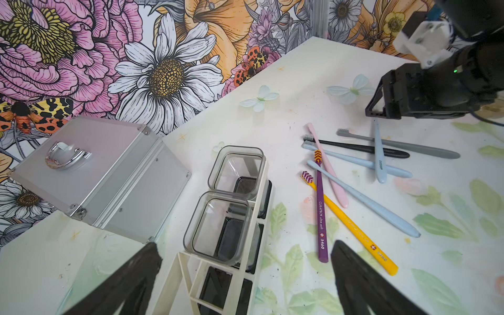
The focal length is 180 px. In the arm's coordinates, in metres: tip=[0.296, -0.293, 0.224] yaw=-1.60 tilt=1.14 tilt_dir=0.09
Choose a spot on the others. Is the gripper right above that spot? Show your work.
Others: pixel (379, 152)
Where the gripper would land: (284, 282)
Error right in the picture: about 0.198 m
Error up in the picture: about 0.181 m
Picture right, in the arm's axes = (cos(yaw), sin(yaw)) = (cos(-1.60), sin(-1.60)) = (-0.029, -1.000)
Picture up, in the arm's axes = (-sin(yaw), cos(yaw)) = (1.000, -0.029)
Move = error right * picture right + error up * picture up = 0.198 * (-0.029, -1.000) + 0.181 * (1.000, -0.029) = (0.175, -0.203) m
Target = tip + move = (0.296, -0.293) + (0.175, -0.203) = (0.471, -0.496) m
Distance to move = sqrt(0.175^2 + (-0.203)^2) = 0.268 m
Lined up (within 0.02 m)? 0.268 >= 0.02, so no
